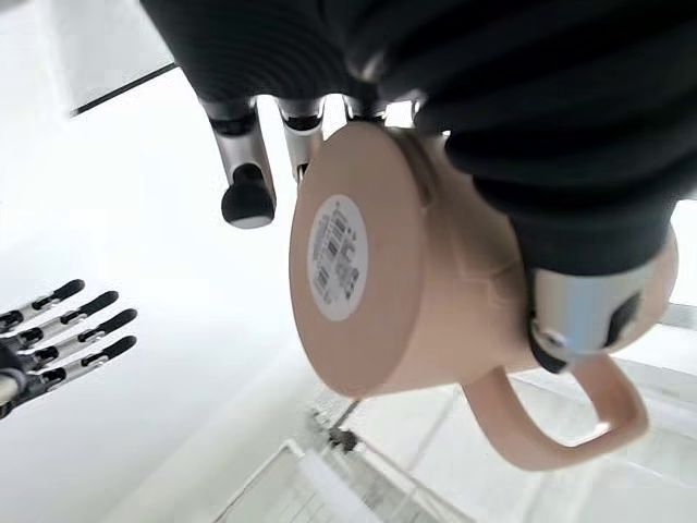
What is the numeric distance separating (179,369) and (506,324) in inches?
62.26

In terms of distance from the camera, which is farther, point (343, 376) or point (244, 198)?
point (244, 198)

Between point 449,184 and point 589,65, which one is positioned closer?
point 589,65

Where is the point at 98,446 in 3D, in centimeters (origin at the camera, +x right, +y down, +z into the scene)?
(-96.0, 61.9, 127.3)

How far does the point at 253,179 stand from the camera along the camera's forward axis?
0.419 feet

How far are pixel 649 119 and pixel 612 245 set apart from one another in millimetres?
22

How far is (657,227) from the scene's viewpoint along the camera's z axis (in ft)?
0.192

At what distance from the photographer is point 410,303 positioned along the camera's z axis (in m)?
0.081

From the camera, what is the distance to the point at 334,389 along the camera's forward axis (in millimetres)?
106

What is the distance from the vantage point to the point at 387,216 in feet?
0.282

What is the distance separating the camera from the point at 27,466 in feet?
3.703

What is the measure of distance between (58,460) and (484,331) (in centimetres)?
165.9

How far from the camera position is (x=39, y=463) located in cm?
115.3

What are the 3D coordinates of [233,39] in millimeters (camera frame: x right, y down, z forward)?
(-24, -47, 67)

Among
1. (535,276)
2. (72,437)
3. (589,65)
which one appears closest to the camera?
(589,65)

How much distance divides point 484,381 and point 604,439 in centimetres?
4.3

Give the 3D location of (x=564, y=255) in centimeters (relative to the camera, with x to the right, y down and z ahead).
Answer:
(4.0, -0.5, 6.5)

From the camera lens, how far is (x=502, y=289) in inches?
3.38

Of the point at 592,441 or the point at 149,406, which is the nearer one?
the point at 592,441

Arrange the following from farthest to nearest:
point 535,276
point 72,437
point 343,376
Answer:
point 72,437 > point 343,376 > point 535,276

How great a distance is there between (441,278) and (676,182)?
4.3 centimetres

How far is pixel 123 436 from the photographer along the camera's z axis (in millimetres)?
1326
